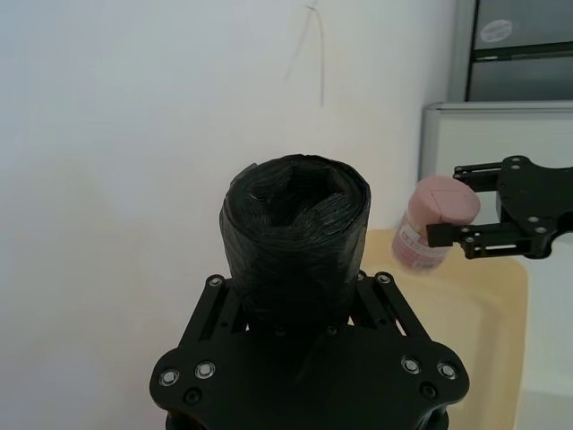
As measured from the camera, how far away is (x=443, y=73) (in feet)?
2.953

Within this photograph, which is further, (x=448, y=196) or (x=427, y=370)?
(x=448, y=196)

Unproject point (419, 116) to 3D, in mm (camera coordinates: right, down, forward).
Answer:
(301, -225, 789)

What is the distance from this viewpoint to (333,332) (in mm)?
117

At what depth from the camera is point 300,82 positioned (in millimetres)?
405

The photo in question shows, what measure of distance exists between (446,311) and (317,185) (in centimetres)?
48.7

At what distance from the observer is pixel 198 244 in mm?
312

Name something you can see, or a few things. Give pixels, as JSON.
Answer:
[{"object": "garbage bag", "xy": [296, 225]}]

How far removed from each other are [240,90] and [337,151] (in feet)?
0.698

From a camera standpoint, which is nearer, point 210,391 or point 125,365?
point 210,391

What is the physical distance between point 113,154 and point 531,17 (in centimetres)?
100.2

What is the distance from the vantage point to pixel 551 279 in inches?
25.89

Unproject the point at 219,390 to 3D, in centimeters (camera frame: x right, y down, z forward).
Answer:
(-1.8, 4.8, 9.6)

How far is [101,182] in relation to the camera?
0.752 feet

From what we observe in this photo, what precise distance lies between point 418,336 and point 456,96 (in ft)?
3.365

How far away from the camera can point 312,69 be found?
0.422 meters

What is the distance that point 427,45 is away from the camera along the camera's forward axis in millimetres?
757

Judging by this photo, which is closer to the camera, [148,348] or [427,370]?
[427,370]
